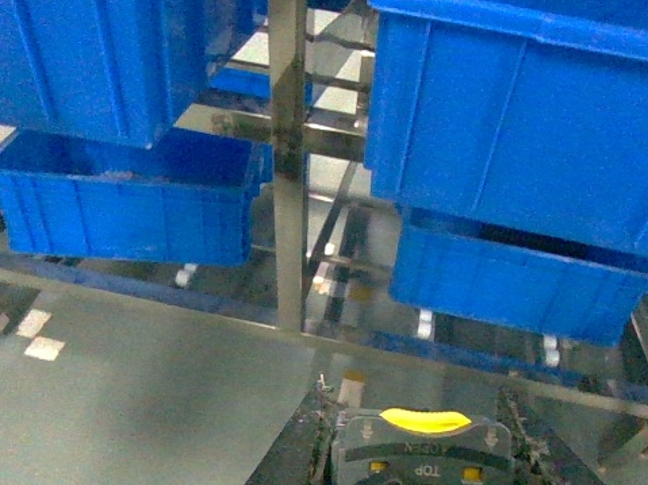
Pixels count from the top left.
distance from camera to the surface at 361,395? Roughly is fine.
Relative to the camera, the surface at 361,395 sits at a depth of 111 cm.
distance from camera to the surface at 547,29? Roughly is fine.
Relative to the camera, the surface at 547,29 sits at a depth of 36 cm.
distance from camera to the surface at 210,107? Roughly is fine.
Relative to the camera, the surface at 210,107 sits at a depth of 62 cm.
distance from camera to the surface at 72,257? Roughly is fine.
Relative to the camera, the surface at 72,257 sits at a depth of 104 cm.
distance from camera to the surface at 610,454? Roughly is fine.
Relative to the camera, the surface at 610,454 sits at a depth of 97 cm.
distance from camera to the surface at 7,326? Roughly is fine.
Relative to the camera, the surface at 7,326 sits at a depth of 119 cm.
